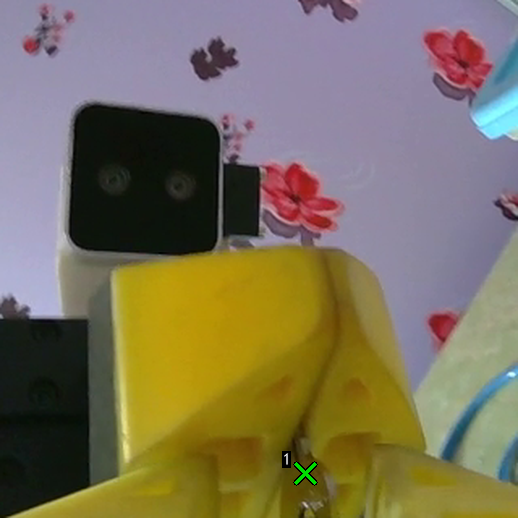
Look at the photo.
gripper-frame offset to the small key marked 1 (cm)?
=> 0.2 centimeters right, 0.1 centimeters up, 0.0 centimeters back
